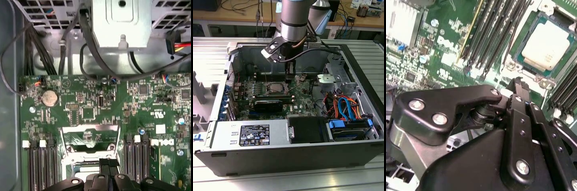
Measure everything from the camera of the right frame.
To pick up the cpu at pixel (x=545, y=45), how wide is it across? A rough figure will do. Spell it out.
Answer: four centimetres
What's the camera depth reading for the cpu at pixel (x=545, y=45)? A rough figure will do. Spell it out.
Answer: eighteen centimetres
